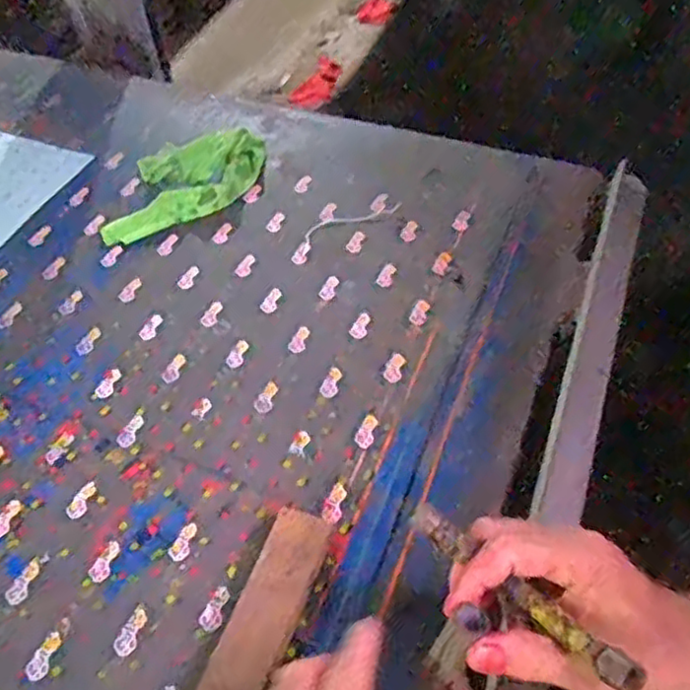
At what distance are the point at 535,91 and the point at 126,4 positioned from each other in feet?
3.51

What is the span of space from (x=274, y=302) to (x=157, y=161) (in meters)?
0.28

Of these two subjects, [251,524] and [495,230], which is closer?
[251,524]

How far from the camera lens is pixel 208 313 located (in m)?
0.71

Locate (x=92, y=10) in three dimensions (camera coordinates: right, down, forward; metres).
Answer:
(-0.398, -0.527, 1.076)

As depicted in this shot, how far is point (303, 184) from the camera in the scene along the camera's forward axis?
2.741 feet

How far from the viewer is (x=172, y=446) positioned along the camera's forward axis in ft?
2.00

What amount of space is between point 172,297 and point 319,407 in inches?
8.53

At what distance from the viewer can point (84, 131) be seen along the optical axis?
92.6cm

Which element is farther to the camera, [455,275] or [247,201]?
[247,201]

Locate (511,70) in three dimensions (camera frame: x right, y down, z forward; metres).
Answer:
(0.427, -0.706, 1.750)

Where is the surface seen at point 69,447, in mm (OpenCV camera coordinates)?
(-248, 92, 613)

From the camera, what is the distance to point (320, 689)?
1.223 ft

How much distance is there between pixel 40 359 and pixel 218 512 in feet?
0.85

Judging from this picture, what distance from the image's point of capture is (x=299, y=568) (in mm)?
518

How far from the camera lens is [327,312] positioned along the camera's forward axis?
70.8 centimetres

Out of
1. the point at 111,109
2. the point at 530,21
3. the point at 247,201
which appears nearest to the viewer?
the point at 247,201

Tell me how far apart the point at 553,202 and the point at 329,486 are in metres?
0.43

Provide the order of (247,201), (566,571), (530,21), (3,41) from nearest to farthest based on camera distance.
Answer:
(566,571) → (247,201) → (3,41) → (530,21)

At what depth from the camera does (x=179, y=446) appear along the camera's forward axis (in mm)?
609

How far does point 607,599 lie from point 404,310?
15.65 inches

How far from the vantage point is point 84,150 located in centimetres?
90.1

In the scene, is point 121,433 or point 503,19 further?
point 503,19
